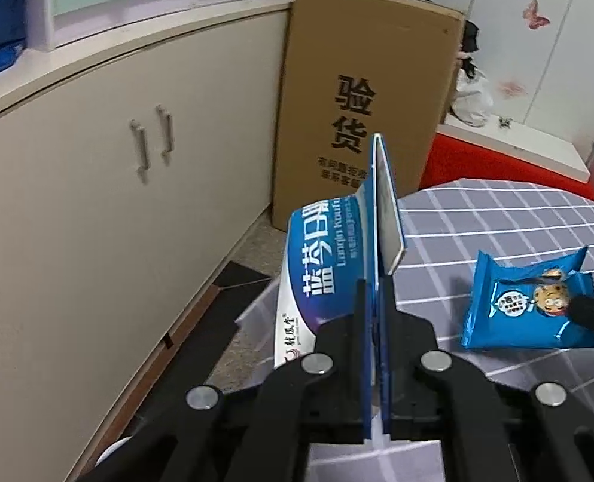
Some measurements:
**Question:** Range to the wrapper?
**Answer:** 20.6cm

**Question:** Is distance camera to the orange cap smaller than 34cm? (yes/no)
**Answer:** orange cap not visible

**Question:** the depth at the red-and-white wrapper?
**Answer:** red-and-white wrapper not visible

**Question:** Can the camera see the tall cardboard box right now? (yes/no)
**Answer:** yes

